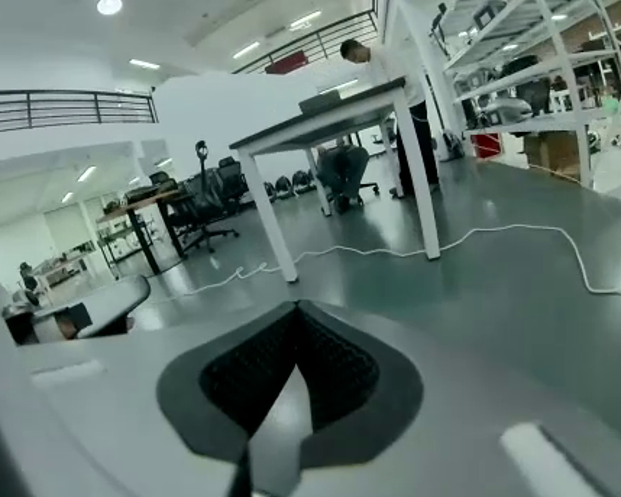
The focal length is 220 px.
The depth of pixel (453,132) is 2162 mm.
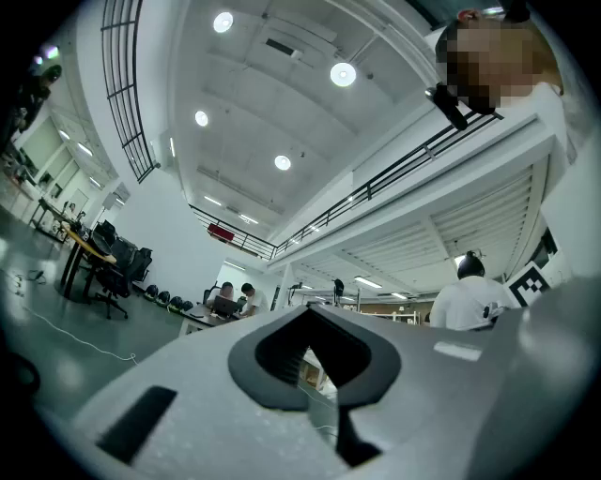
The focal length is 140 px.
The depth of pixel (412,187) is 1473 mm.
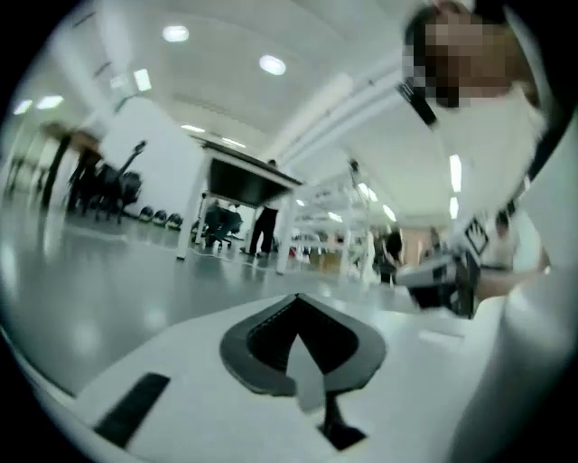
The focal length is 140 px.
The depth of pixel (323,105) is 3597 mm.
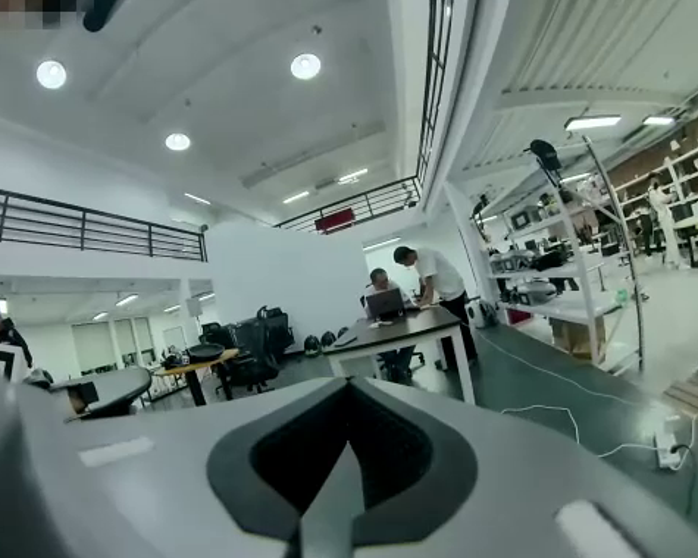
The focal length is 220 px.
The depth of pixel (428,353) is 2749 mm.
